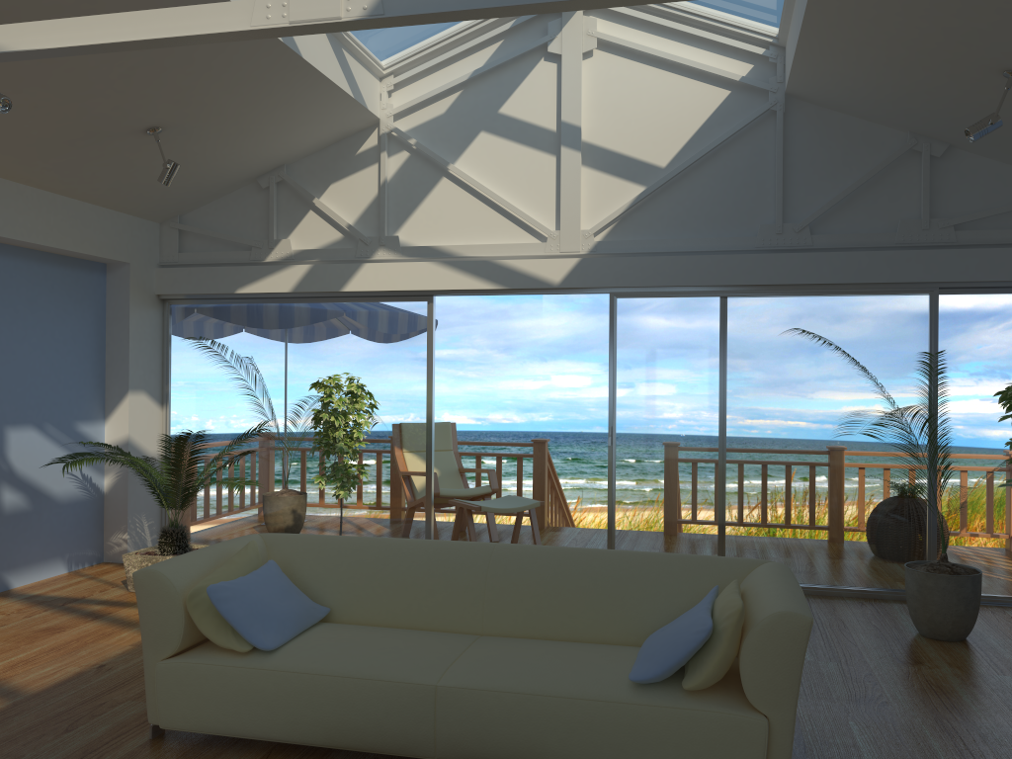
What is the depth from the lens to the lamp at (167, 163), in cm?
537.2
